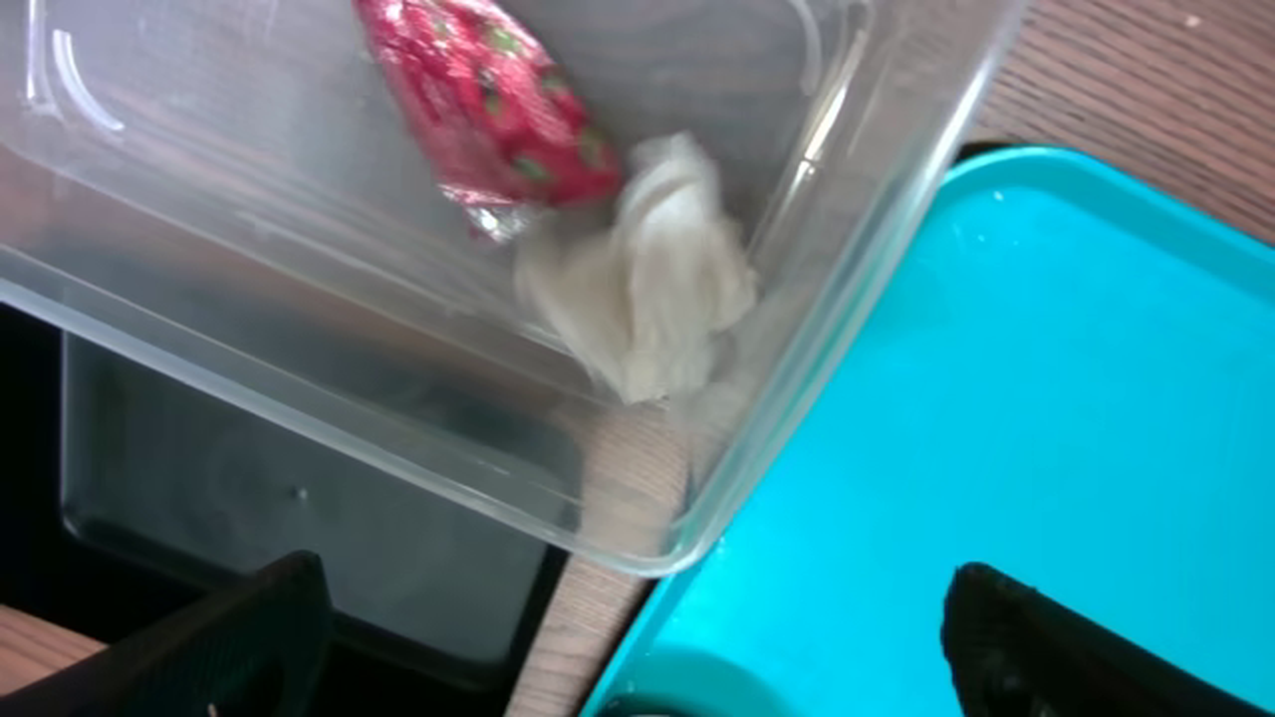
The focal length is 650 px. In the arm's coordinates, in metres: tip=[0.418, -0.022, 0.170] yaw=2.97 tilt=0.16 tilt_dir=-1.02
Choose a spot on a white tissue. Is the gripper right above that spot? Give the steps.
White tissue: at (634, 291)
Where the gripper would land: (680, 321)
Offset right in the picture ≈ -0.016 m
Offset up in the picture ≈ 0.010 m
Picture right, in the arm's axes = (cos(yaw), sin(yaw)) = (cos(2.97), sin(2.97)) = (-0.985, 0.171)
Picture up, in the arm's axes = (-sin(yaw), cos(yaw)) = (-0.171, -0.985)
Move = offset right · picture right + offset up · picture up = -0.016 · (-0.985, 0.171) + 0.010 · (-0.171, -0.985) = (0.014, -0.013) m
New position = tip + move = (0.418, -0.022) + (0.014, -0.013) = (0.432, -0.035) m
Distance to move = √(0.014² + (-0.013)²) = 0.019 m
Lined up (within 0.02 m)? 0.019 < 0.02, so yes
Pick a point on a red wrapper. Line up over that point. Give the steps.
Red wrapper: at (499, 118)
Where the gripper would land: (680, 321)
Offset right in the picture ≈ -0.064 m
Offset up in the picture ≈ 0.068 m
Picture right, in the arm's axes = (cos(yaw), sin(yaw)) = (cos(2.97), sin(2.97)) = (-0.985, 0.171)
Picture up, in the arm's axes = (-sin(yaw), cos(yaw)) = (-0.171, -0.985)
Move = offset right · picture right + offset up · picture up = -0.064 · (-0.985, 0.171) + 0.068 · (-0.171, -0.985) = (0.051, -0.078) m
New position = tip + move = (0.418, -0.022) + (0.051, -0.078) = (0.469, -0.100) m
Distance to move = √(0.051² + (-0.078)²) = 0.093 m
Lined up before moving (within 0.02 m)? 0.093 ≥ 0.02, so no
